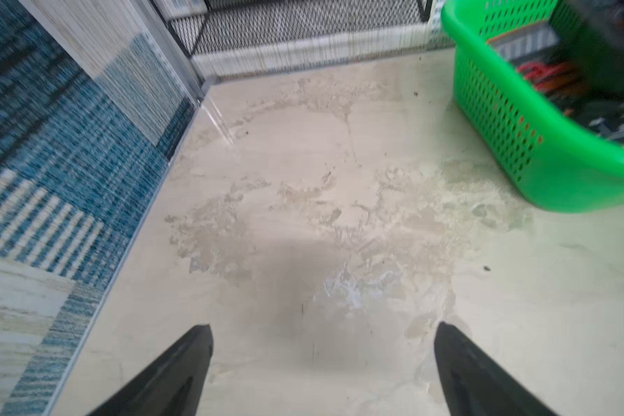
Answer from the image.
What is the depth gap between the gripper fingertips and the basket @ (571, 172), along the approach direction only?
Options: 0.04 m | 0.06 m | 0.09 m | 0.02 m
0.09 m
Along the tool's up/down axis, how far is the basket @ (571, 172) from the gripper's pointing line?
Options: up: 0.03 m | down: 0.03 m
up: 0.03 m
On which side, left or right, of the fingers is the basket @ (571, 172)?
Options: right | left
right
